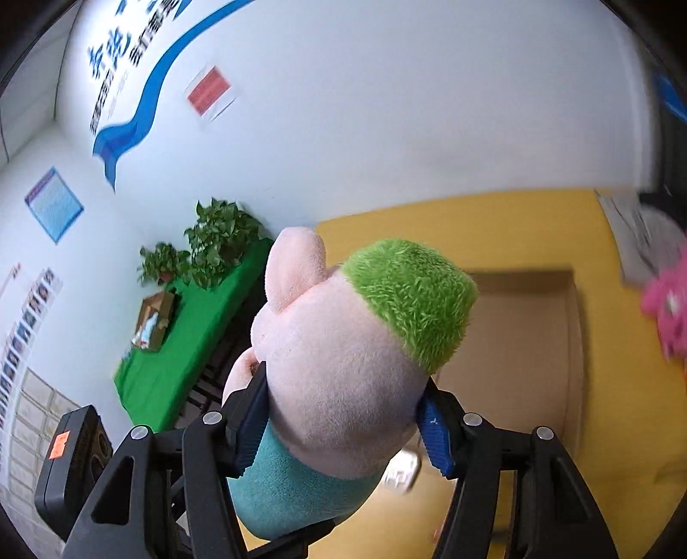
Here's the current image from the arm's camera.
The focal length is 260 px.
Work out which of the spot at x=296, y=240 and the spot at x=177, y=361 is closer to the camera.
The spot at x=296, y=240
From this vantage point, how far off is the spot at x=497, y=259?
23.1 inches
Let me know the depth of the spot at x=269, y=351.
4.0 inches
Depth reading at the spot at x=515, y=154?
22.6 inches
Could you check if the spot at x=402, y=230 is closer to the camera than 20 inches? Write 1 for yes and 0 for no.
0
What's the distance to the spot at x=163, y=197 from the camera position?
50.9 inches
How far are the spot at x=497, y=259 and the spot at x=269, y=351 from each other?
25.9 inches
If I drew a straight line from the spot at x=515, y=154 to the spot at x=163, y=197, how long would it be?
70.0 inches
